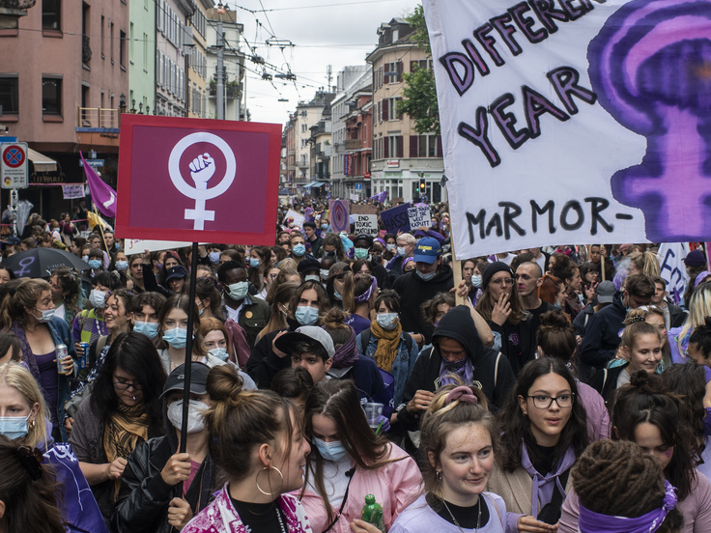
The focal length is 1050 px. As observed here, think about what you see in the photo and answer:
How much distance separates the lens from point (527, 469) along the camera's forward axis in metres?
4.52

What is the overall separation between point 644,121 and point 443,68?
1.26 m

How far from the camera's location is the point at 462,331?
6118mm

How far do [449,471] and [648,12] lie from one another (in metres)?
3.90

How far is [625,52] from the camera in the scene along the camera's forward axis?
6.41 metres

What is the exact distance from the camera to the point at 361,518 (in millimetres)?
4267

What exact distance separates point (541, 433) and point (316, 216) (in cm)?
4356

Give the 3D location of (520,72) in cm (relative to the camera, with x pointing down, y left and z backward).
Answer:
(-118, -101, -639)

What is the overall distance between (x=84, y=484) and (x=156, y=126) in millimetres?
1580

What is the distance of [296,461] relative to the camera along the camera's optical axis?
363cm

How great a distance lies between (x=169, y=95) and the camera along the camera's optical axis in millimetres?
66438

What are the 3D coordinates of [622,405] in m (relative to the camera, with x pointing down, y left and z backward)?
(0.57, -1.10, -4.29)

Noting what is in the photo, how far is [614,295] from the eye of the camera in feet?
30.5

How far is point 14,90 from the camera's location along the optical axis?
3958 cm

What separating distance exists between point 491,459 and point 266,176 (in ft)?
5.87

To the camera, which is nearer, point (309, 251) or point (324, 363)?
point (324, 363)

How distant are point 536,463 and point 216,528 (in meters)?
1.64

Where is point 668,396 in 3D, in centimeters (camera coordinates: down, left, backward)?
(53, -128, -425)

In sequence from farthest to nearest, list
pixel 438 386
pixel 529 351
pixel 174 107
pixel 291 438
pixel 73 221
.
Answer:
pixel 174 107 > pixel 73 221 > pixel 529 351 > pixel 438 386 > pixel 291 438

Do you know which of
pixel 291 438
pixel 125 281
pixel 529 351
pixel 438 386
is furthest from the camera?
pixel 125 281

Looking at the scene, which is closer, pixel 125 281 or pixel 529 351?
pixel 529 351

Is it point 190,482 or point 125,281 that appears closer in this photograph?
point 190,482

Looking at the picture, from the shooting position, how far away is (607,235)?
243 inches
